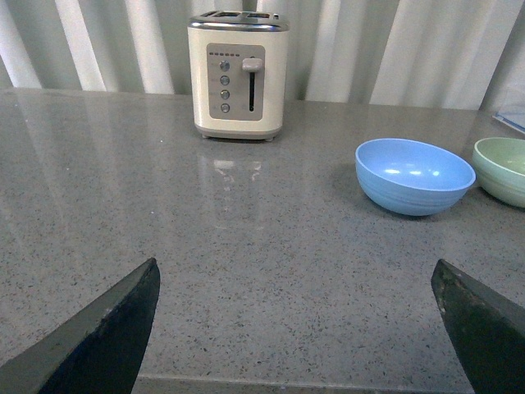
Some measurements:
Tell me the sideways distance I'd have to cover to line up with the blue bowl @ [414, 178]. Round it. Tell me briefly.
Answer:
Roughly 8 inches to the right for the blue bowl @ [414, 178].
Along the gripper's forward direction, how far do the fingertips have left to the blue bowl @ [414, 178]? Round it. Tell me briefly.
Answer:
12 inches from the fingertips.
State the lateral offset of the green bowl @ [505, 185] with respect to the gripper tips. Round it. Tell me briefly.
Answer:
Maybe 11 inches to the right.
Would moving the gripper 7 inches in its pointing direction leave it still before the green bowl @ [505, 185]? Write 1 for yes and 0 for no.
Answer:
1
